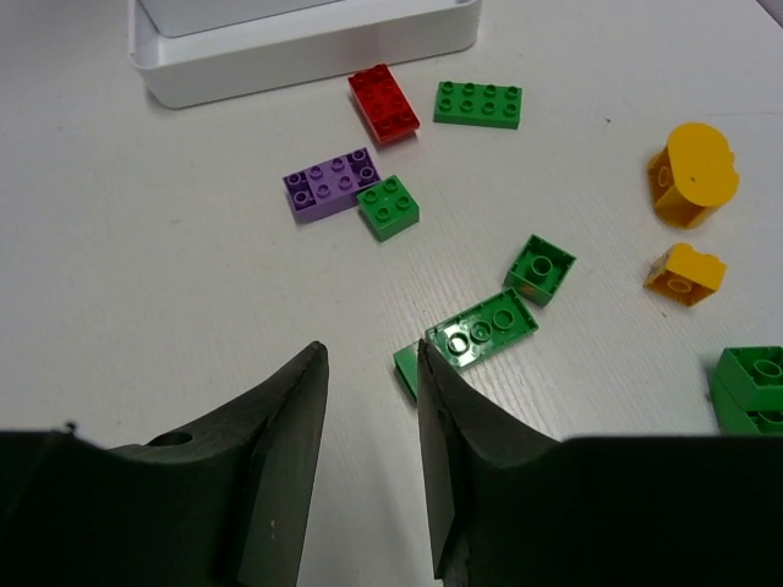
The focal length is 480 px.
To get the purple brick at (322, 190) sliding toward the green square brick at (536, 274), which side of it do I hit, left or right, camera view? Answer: left
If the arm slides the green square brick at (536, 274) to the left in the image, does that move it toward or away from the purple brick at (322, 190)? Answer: toward
